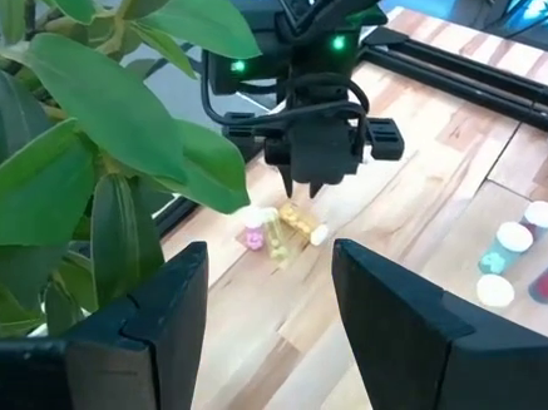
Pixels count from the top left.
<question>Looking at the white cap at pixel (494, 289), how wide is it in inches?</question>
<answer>Around 1.1 inches, I'd say.</answer>
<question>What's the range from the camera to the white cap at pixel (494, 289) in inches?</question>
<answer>Roughly 13.4 inches from the viewpoint.</answer>
